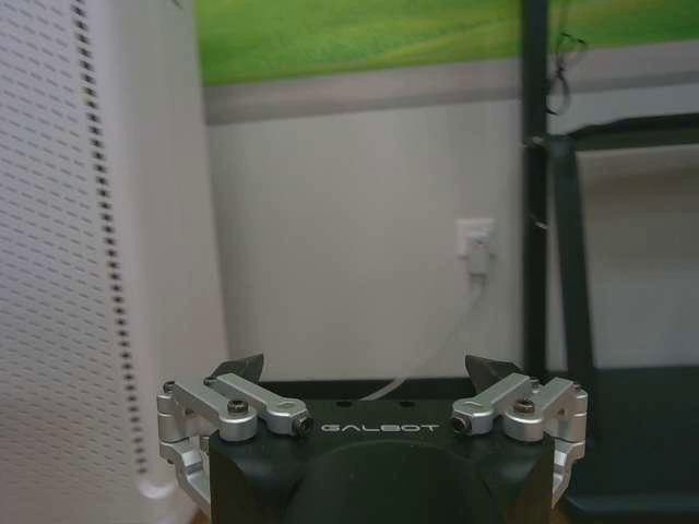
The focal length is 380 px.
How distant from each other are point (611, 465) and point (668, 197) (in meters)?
0.52

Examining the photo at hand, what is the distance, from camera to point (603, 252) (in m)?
0.75

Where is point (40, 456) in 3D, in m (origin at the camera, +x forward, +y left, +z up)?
(0.429, 0.350, -0.243)

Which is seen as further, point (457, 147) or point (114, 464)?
point (457, 147)

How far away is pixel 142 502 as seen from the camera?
436 mm

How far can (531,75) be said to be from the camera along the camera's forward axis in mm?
615

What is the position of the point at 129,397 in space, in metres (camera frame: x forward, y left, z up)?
(0.414, 0.240, -0.169)

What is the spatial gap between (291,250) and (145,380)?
42.7cm

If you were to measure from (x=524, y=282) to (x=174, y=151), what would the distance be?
1.970 ft

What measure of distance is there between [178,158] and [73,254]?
0.18 meters

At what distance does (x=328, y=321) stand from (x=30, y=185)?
0.57 m

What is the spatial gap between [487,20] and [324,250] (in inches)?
21.43

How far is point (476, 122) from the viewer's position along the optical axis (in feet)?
2.42

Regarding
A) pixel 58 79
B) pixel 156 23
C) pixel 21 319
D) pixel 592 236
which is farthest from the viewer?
pixel 592 236

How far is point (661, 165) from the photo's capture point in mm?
714

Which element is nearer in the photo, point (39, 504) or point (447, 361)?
point (39, 504)

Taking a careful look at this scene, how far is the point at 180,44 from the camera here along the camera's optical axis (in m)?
0.53

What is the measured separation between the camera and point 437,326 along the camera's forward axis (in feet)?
2.60

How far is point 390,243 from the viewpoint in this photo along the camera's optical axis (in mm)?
783

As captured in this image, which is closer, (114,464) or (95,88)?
(95,88)

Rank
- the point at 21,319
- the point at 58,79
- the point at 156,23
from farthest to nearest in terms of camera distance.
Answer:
the point at 156,23
the point at 21,319
the point at 58,79

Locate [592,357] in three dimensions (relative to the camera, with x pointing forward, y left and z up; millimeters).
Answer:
(528, -347, -159)

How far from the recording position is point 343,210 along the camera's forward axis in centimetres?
78.5
